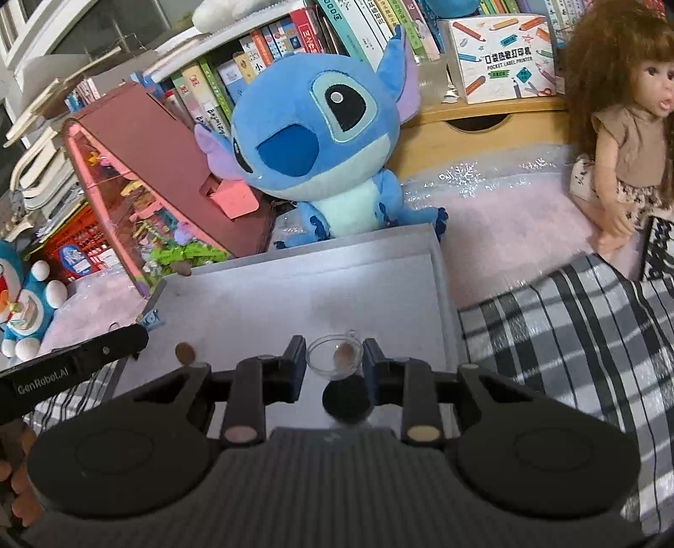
How far from the camera would you say the spot at pixel (x=248, y=473) is? Measure in centimetres. Roughly is fine.
=> 4
I'm trying to figure out if the spot at pixel (x=495, y=131) or the spot at pixel (x=104, y=271) is closer to the camera. Which?
=> spot at pixel (x=495, y=131)
Could you check if the spot at pixel (x=87, y=398) is closer to the camera than 16 cm?
=> No
For the spot at pixel (x=549, y=104) and the spot at pixel (x=458, y=335), which is farther from the camera?
=> spot at pixel (x=549, y=104)
How far into the scene is the spot at pixel (x=484, y=32), counting from the camera? Measure in centimetres. Roughly is fine.
=> 22
